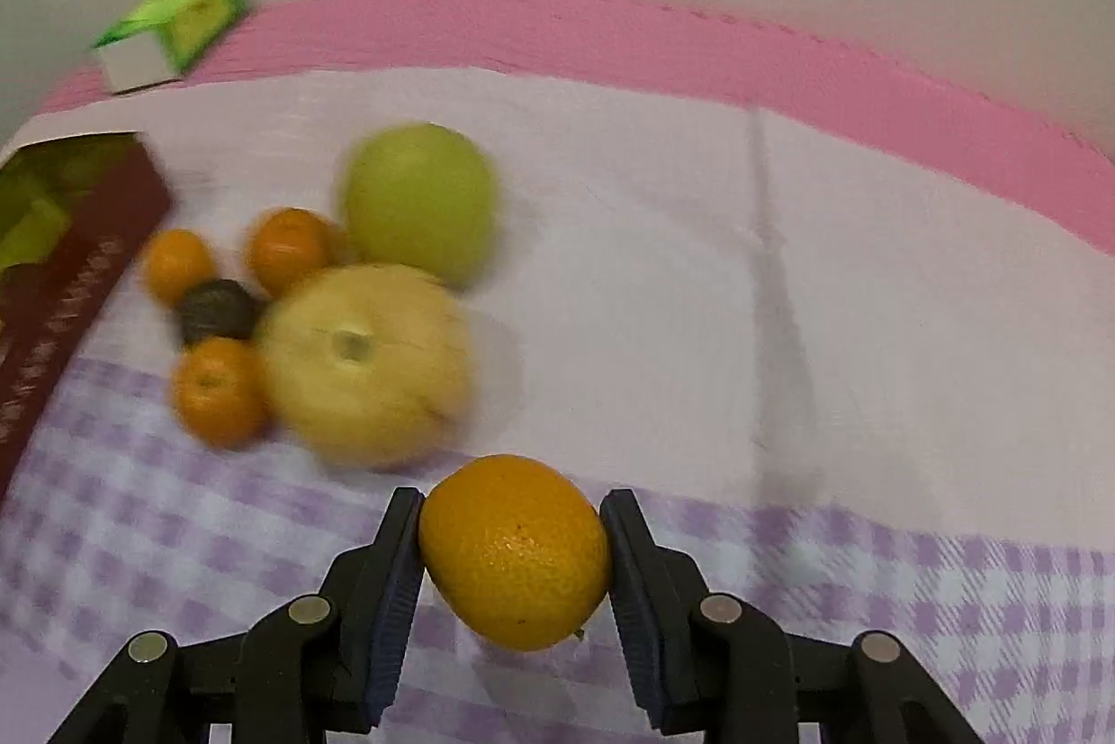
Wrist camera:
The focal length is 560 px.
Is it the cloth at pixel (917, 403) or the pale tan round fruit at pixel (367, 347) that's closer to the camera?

the pale tan round fruit

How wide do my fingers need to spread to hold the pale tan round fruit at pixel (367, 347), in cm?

roughly 6.2 centimeters

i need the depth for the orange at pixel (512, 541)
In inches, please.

roughly 3.7 inches

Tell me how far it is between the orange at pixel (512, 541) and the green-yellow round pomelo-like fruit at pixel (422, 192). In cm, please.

roughly 13.0 centimeters

